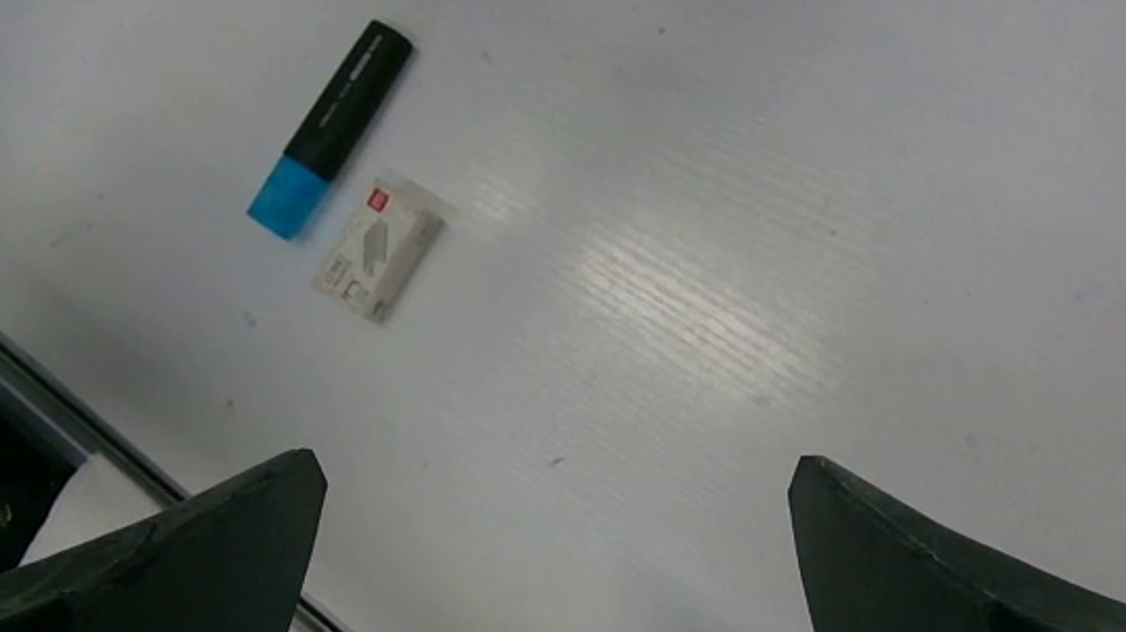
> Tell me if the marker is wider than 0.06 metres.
no
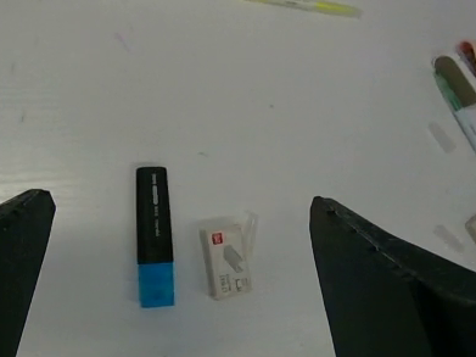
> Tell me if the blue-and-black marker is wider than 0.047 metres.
no
